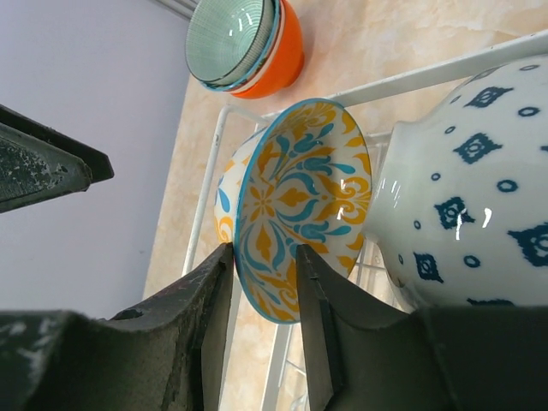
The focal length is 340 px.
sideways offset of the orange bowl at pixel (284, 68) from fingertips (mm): 16 right
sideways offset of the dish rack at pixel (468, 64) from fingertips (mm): 69 right
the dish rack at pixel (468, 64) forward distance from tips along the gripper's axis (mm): 28
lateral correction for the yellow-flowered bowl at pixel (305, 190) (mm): 23 right
